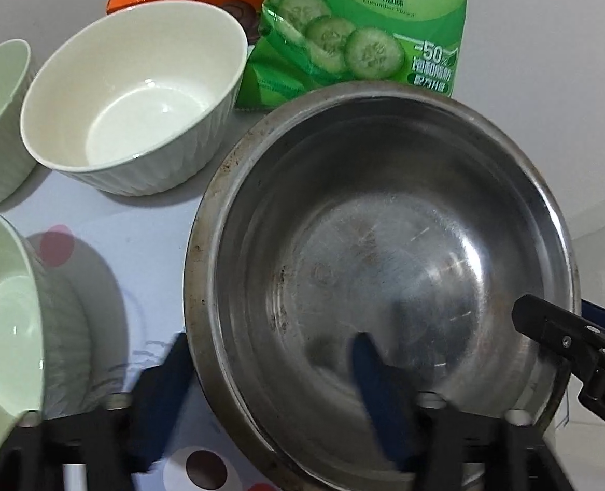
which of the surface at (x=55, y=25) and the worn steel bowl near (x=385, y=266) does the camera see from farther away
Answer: the surface at (x=55, y=25)
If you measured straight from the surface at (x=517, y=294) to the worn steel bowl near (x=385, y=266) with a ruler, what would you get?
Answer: roughly 8 centimeters
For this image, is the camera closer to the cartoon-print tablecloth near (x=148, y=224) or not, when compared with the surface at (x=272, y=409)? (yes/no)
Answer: no
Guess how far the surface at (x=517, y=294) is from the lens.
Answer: roughly 14 centimeters
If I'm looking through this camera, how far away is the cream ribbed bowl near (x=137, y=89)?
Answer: roughly 17 centimeters
